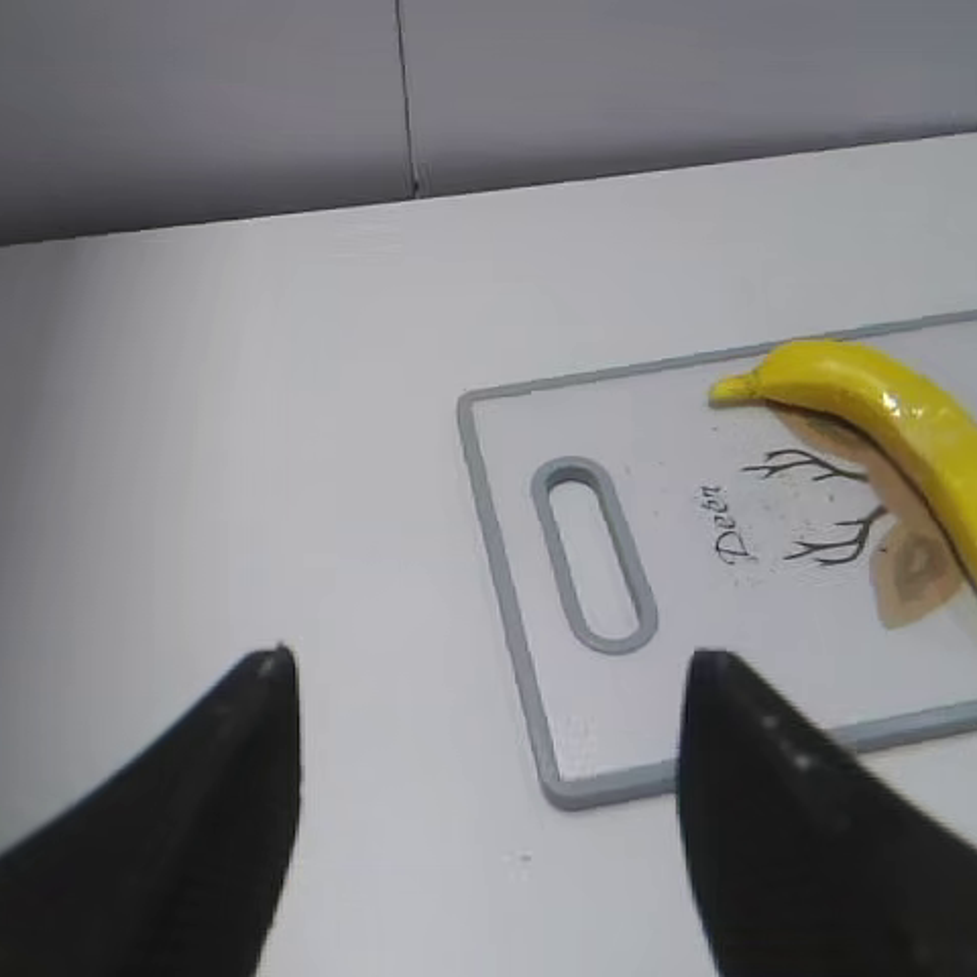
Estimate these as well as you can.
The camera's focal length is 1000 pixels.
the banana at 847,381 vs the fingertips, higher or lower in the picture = higher
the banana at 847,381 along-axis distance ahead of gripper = 37 cm
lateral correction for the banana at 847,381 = right
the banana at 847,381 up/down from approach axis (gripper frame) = down 6 cm
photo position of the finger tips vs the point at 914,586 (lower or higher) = lower
